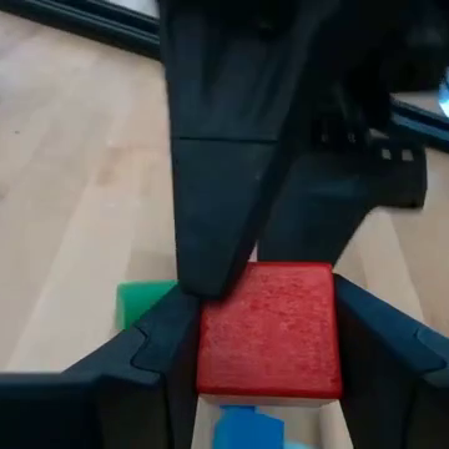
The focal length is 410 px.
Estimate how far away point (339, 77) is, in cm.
8.9
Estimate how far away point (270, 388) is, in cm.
8.0
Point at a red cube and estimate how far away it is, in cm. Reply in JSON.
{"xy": [271, 331], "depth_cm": 8.5}
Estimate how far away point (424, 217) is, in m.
0.426
